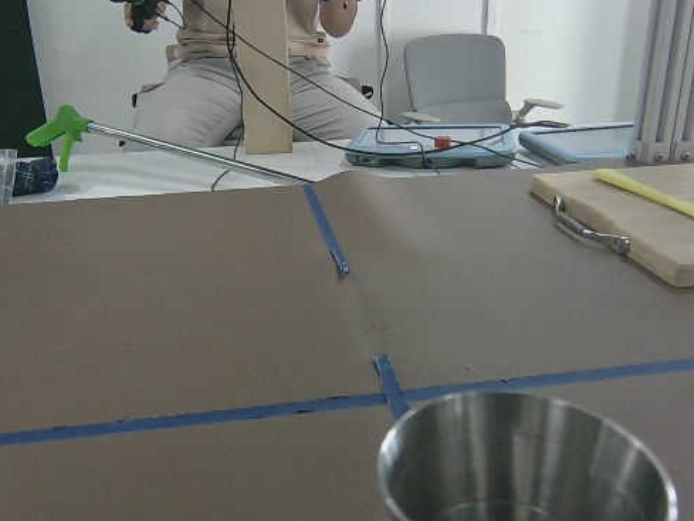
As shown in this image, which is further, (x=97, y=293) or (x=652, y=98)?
(x=652, y=98)

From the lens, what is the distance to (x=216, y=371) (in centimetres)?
36.0

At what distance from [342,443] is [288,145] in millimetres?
1025

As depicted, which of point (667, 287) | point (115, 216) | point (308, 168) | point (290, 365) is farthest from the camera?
point (308, 168)

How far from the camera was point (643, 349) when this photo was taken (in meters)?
0.37

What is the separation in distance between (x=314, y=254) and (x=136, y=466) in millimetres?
254

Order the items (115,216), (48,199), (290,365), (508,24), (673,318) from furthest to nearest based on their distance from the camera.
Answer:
(508,24) > (48,199) > (115,216) > (673,318) > (290,365)

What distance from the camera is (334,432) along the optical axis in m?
0.31

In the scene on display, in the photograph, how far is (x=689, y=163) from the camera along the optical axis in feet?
2.36

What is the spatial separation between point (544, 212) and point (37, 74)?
217.9cm

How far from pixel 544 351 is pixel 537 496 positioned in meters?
0.19

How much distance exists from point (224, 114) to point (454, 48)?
49.29 inches

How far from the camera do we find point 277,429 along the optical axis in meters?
0.31

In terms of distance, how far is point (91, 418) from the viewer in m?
0.32

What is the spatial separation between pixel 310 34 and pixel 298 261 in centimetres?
133.2

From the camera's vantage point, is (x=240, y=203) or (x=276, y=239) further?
(x=240, y=203)

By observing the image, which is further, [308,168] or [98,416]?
[308,168]

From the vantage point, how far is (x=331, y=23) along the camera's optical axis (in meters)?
1.71

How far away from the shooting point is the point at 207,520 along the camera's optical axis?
10.23 inches

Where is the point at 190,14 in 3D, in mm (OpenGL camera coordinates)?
(-388, 610, -1623)

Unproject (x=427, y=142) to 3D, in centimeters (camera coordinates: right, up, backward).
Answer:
(14.7, 21.5, -120.5)

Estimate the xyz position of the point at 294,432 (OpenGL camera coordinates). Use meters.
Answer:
(-0.025, -0.081, -0.310)

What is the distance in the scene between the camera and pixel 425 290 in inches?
17.75
